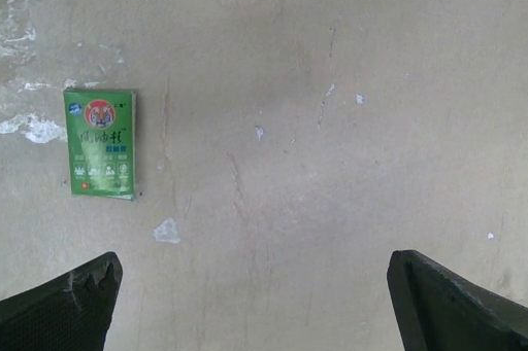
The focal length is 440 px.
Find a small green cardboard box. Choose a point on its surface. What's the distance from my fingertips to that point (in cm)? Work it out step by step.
Where the fingertips would meet: pixel (262, 261), depth ≈ 14.8 cm
Small green cardboard box: pixel (101, 109), depth ≈ 23.3 cm
Ahead = object depth - fingertip depth = 23.3 - 14.8 = 8.5 cm
Right of the fingertips ≈ -9.0 cm
Down from the fingertips ≈ -6.6 cm
Straight-line distance = √(ahead² + right² + down²) = √(8.5² + (-9.0)² + (-6.6)²) = 14.0 cm
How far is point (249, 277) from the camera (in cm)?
30.3
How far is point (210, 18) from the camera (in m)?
0.26
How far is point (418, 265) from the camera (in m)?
0.14
